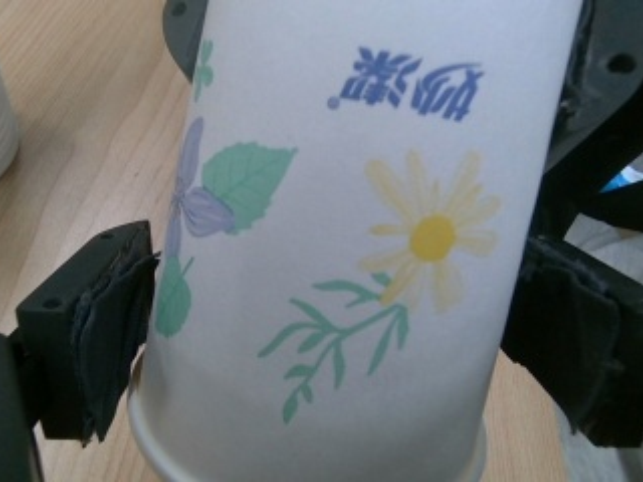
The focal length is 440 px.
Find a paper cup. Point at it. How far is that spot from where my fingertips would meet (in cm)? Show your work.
Where the fingertips would meet: at (314, 248), depth ≈ 11.2 cm
Paper cup: at (374, 105), depth ≈ 5.3 cm
Ahead = object depth - fingertip depth = 5.3 - 11.2 = -5.9 cm
Right of the fingertips ≈ 0.2 cm
Down from the fingertips ≈ -1.8 cm
Straight-line distance = sqrt(ahead^2 + right^2 + down^2) = sqrt((-5.9)^2 + 0.2^2 + (-1.8)^2) = 6.2 cm
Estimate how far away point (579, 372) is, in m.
0.07
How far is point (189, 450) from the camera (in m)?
0.07
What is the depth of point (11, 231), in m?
0.18
